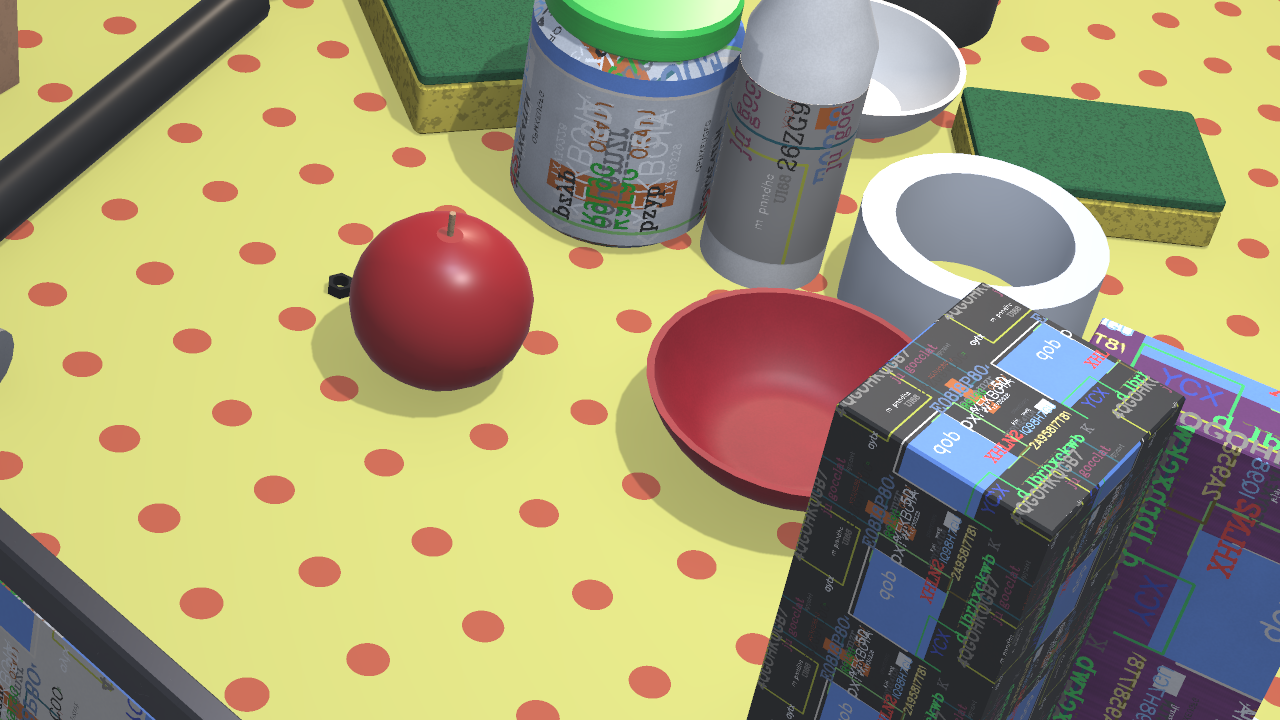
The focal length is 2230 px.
**Question:** Need the farther of the spot at pixel column 1198, row 388 and the nut at column 338, row 282 from the camera.
**Answer:** the nut at column 338, row 282

**Question:** In terms of depth, which comes first from the camera: the spot at pixel column 1173, row 692 or the spot at pixel column 608, row 177?
**Answer:** the spot at pixel column 1173, row 692

**Question:** how far between the nut at column 338, row 282 and the sponge at column 1102, row 159
A rough figure will do.
**Answer:** approx. 14 inches

**Question:** How much distance separates the camera from the bowl at column 763, row 384? A rough figure will do.
**Answer:** approx. 35 inches

**Question:** What's nearer the camera in this picture, the sponge at column 1102, row 159 or the spot at pixel column 510, row 287?
**Answer:** the spot at pixel column 510, row 287

**Question:** What depth does the camera see the spot at pixel column 1215, row 341 at? A rough figure will do.
**Answer:** approx. 38 inches

**Question:** From this vantage point, how far off is the spot at pixel column 106, row 56? A rough figure will do.
**Answer:** approx. 39 inches

**Question:** Find the depth of the spot at pixel column 763, row 375. A rough figure will do.
**Answer:** approx. 35 inches

